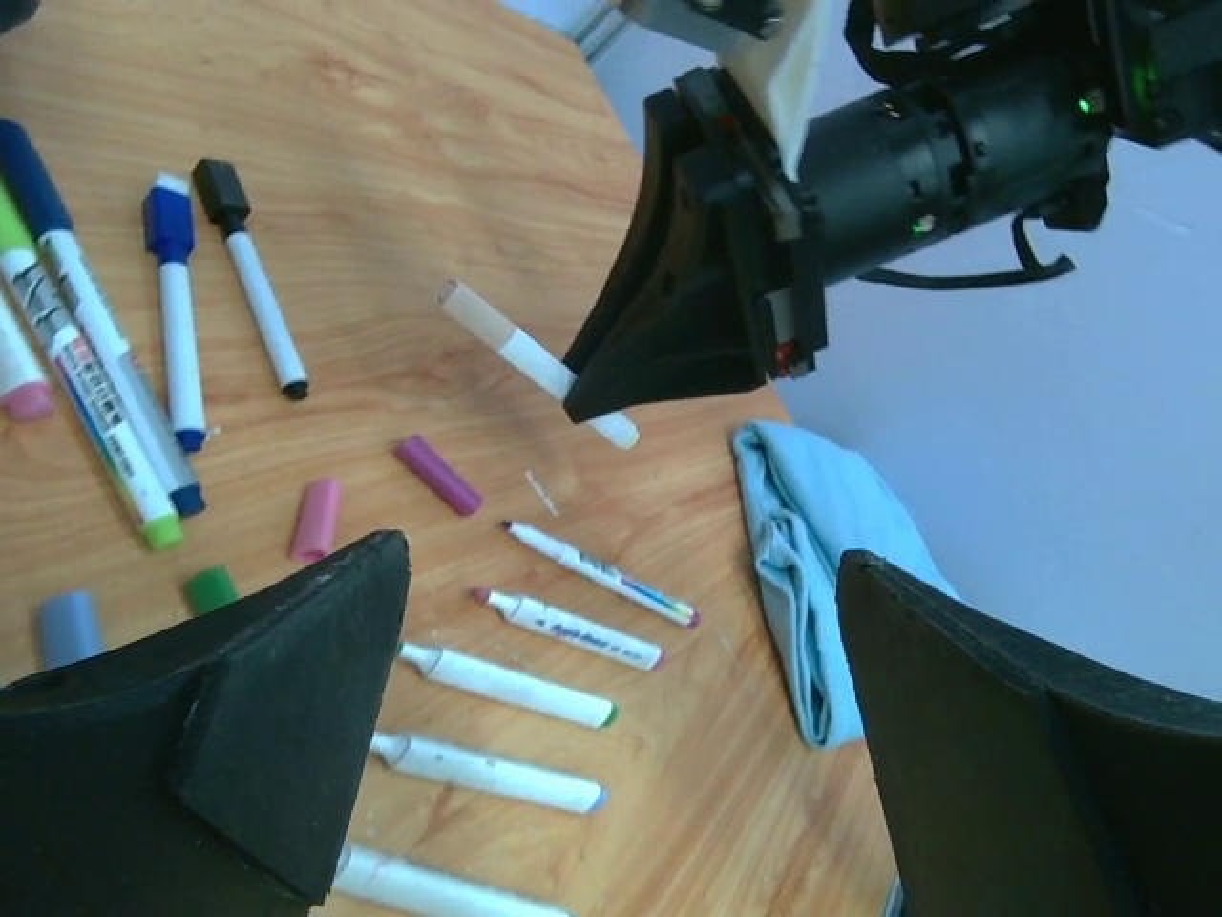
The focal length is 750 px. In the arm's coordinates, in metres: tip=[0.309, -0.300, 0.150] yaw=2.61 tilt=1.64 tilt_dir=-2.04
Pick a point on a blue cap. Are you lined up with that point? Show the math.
Blue cap: at (69, 629)
Going straight down, the gripper lands at: (285, 759)
Error right in the picture: about -0.068 m
Error up in the picture: about 0.007 m
Picture right, in the arm's axes = (cos(yaw), sin(yaw)) = (cos(2.61), sin(2.61)) = (-0.862, 0.507)
Picture up, in the arm's axes = (-sin(yaw), cos(yaw)) = (-0.507, -0.862)
Move = error right * picture right + error up * picture up = -0.068 * (-0.862, 0.507) + 0.007 * (-0.507, -0.862) = (0.055, -0.041) m
Target = tip + move = (0.309, -0.300) + (0.055, -0.041) = (0.364, -0.341) m
Distance to move = sqrt(0.055^2 + (-0.041)^2) = 0.069 m
Lined up (within 0.02 m)? 0.069 >= 0.02, so no
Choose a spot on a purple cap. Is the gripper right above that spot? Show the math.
Purple cap: at (413, 449)
Going straight down, the gripper lands at: (285, 759)
Error right in the picture: about 0.003 m
Error up in the picture: about 0.127 m
Picture right, in the arm's axes = (cos(yaw), sin(yaw)) = (cos(2.61), sin(2.61)) = (-0.862, 0.507)
Picture up, in the arm's axes = (-sin(yaw), cos(yaw)) = (-0.507, -0.862)
Move = error right * picture right + error up * picture up = 0.003 * (-0.862, 0.507) + 0.127 * (-0.507, -0.862) = (-0.067, -0.108) m
Target = tip + move = (0.309, -0.300) + (-0.067, -0.108) = (0.242, -0.408) m
Distance to move = sqrt((-0.067)^2 + (-0.108)^2) = 0.127 m
Lined up (within 0.02 m)? 0.127 >= 0.02, so no
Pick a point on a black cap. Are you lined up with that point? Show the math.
Black cap: at (218, 186)
Going straight down, the gripper lands at: (285, 759)
Error right in the picture: about -0.109 m
Error up in the picture: about 0.184 m
Picture right, in the arm's axes = (cos(yaw), sin(yaw)) = (cos(2.61), sin(2.61)) = (-0.862, 0.507)
Picture up, in the arm's axes = (-sin(yaw), cos(yaw)) = (-0.507, -0.862)
Move = error right * picture right + error up * picture up = -0.109 * (-0.862, 0.507) + 0.184 * (-0.507, -0.862) = (0.001, -0.214) m
Target = tip + move = (0.309, -0.300) + (0.001, -0.214) = (0.310, -0.514) m
Distance to move = sqrt(0.001^2 + (-0.214)^2) = 0.214 m
Lined up (within 0.02 m)? 0.214 >= 0.02, so no
